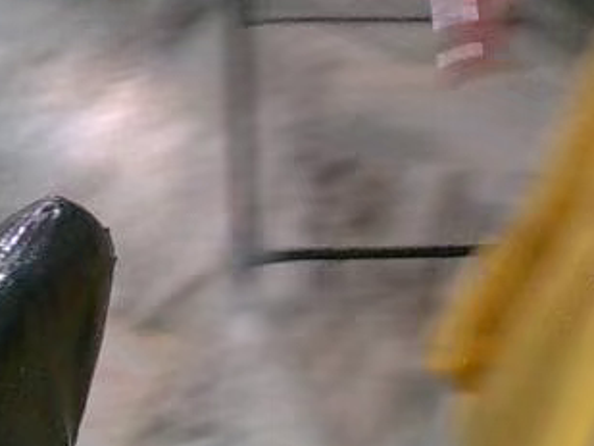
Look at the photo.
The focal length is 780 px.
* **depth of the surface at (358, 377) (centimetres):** 93
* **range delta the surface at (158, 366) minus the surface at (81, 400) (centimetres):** 84
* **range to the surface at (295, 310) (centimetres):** 100
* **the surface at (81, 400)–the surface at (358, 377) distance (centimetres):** 86
